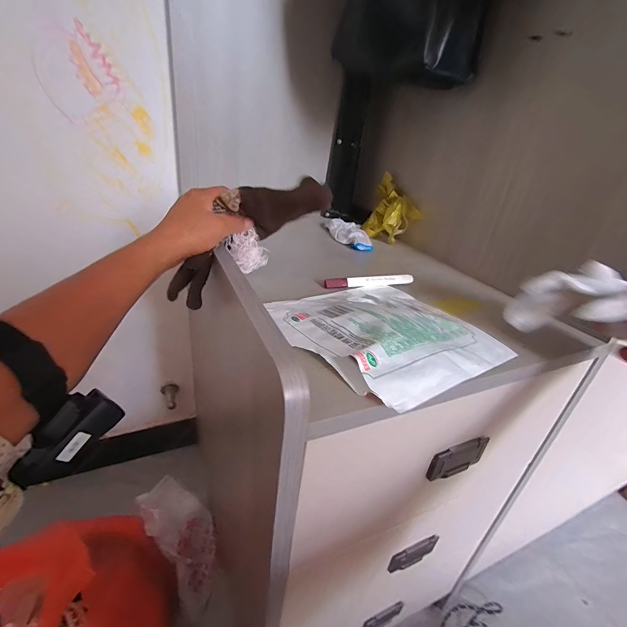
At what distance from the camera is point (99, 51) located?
20.57 inches

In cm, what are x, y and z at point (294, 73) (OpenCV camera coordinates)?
(-3.6, -44.2, 62.6)

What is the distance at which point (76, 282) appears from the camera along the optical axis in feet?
0.945

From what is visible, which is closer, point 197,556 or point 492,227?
point 492,227

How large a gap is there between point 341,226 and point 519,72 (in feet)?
1.101

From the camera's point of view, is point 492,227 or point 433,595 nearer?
point 492,227

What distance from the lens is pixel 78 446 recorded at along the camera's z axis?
0.270 m

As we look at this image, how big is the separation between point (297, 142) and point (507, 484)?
0.706 m

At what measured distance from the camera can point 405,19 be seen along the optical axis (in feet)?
1.392

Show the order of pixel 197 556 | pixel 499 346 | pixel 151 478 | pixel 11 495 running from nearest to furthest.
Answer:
pixel 11 495 → pixel 499 346 → pixel 197 556 → pixel 151 478

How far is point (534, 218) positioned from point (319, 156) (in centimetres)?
43.9

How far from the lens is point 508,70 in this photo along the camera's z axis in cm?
45.1

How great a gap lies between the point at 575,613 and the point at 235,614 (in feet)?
2.350

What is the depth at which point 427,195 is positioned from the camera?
60.3 cm

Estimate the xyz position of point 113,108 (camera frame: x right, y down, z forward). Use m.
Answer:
(-0.334, -0.343, 0.570)

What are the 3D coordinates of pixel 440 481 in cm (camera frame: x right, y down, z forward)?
(13.8, 18.1, 36.7)

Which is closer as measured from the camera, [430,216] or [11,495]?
[11,495]

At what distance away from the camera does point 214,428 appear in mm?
914

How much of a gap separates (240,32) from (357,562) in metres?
0.801

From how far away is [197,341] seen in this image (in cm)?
88.3

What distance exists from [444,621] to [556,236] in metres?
0.745

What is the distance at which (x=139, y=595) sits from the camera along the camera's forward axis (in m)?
0.525

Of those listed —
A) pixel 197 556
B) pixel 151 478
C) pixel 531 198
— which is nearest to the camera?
pixel 531 198
